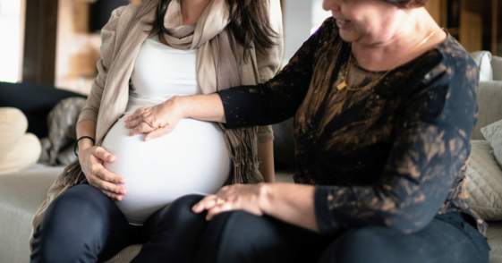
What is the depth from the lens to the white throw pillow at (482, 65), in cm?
147.5
